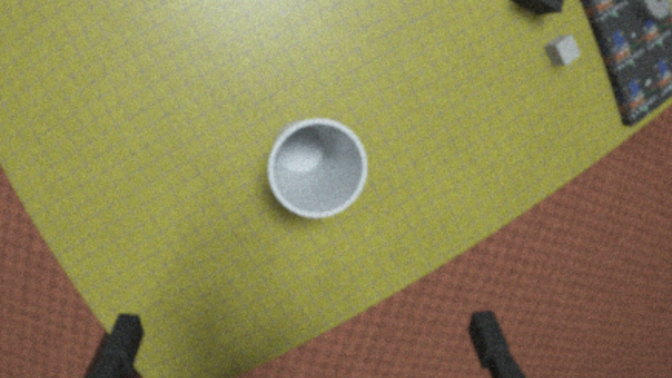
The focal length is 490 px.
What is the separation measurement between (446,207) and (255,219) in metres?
0.182

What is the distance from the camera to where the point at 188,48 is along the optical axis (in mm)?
384

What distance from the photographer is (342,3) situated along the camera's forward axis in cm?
40.1

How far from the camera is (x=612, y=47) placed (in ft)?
1.462

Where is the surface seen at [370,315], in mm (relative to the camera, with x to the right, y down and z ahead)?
(95, 344, 1289)

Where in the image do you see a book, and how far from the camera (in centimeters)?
(626, 37), 44.7 centimeters

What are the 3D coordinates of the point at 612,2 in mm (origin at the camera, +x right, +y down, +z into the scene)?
(299, -194, 435)

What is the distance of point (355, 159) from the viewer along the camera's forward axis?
0.345 m

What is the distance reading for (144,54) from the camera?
0.378 m

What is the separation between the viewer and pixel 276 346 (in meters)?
0.461

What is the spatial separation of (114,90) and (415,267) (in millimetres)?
325

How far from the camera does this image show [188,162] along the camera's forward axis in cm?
40.6

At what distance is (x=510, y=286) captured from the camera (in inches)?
53.69

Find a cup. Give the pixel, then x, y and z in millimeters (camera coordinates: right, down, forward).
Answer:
(316, 167), at (-17, -19, 421)

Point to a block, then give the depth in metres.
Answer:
(561, 50), 0.427 metres
